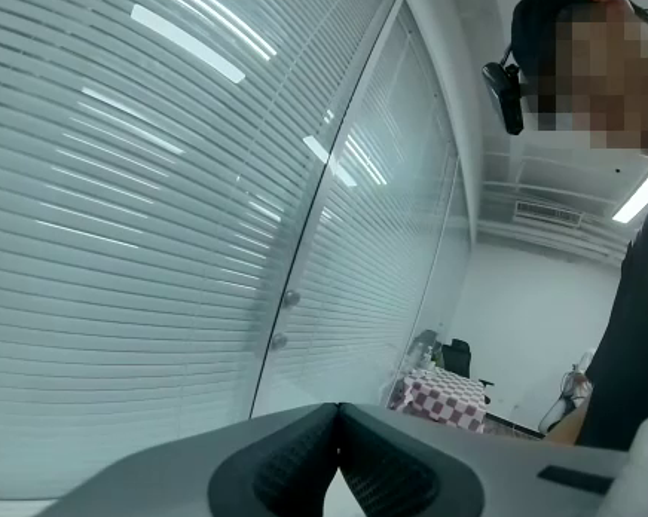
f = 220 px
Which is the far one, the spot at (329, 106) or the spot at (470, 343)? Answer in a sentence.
When the spot at (329, 106) and the spot at (470, 343) are compared by camera distance, the farther is the spot at (470, 343).
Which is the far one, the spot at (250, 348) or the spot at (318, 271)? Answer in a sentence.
When the spot at (250, 348) and the spot at (318, 271) are compared by camera distance, the farther is the spot at (318, 271).
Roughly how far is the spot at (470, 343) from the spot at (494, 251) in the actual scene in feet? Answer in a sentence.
The distance separating the spot at (470, 343) and the spot at (494, 251) is roughly 5.4 ft.
